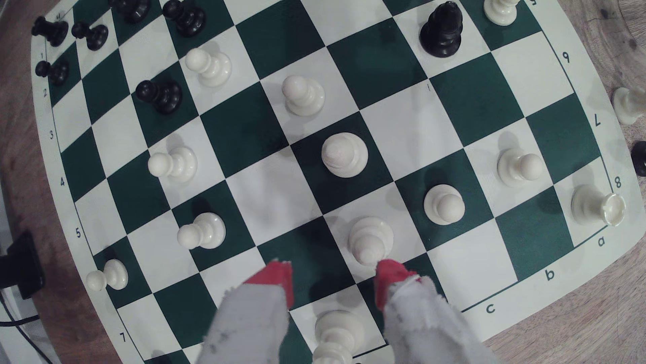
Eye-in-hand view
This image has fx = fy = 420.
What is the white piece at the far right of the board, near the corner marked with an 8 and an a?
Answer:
A white rook
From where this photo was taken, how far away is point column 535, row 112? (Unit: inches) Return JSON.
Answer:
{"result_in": 7.2}
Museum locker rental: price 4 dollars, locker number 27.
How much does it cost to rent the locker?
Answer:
4 dollars
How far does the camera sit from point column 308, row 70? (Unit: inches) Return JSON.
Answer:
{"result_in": 7.6}
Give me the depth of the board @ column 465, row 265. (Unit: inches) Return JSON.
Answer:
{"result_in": 7.4}
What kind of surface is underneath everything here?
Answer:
A wooden surface
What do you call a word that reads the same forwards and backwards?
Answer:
A palindrome
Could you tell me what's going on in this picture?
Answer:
A gripper with red-tipped fingers reaches over a green and white chessboard with black and white pieces on it.
